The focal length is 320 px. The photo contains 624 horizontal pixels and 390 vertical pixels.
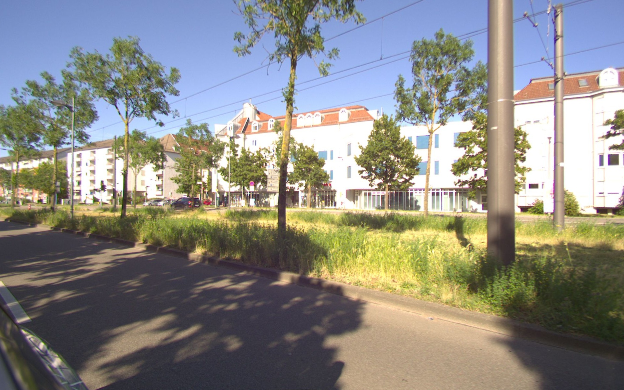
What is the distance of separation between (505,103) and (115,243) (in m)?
11.3

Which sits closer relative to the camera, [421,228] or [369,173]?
[421,228]

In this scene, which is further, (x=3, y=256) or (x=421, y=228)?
(x=421, y=228)

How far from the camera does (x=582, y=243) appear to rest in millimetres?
9361

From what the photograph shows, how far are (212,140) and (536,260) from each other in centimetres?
2449

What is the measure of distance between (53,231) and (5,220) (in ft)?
36.3

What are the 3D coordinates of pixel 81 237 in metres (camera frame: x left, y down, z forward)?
(8.87, 1.65, 12.76)

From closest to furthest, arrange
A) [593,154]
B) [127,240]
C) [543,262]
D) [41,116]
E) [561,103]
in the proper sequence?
[543,262] → [127,240] → [561,103] → [41,116] → [593,154]

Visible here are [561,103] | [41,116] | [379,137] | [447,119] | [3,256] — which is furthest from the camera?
[379,137]

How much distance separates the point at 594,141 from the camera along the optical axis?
34783mm

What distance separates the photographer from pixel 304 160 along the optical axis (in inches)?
1545

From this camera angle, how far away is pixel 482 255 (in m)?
7.48

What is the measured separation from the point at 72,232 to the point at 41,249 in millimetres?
4199

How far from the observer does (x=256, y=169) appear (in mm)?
46251

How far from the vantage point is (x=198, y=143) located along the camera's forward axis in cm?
2794

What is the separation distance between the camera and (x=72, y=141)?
747 inches

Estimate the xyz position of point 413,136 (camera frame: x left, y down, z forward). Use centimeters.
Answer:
(-1395, -740, 4257)

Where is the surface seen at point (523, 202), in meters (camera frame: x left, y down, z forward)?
(-24.88, 0.95, 37.39)

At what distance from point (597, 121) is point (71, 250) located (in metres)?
46.4

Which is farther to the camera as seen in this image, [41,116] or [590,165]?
[590,165]

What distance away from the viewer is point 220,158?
27.9 metres

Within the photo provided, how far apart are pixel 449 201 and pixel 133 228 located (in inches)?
1502

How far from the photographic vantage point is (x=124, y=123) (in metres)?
13.2
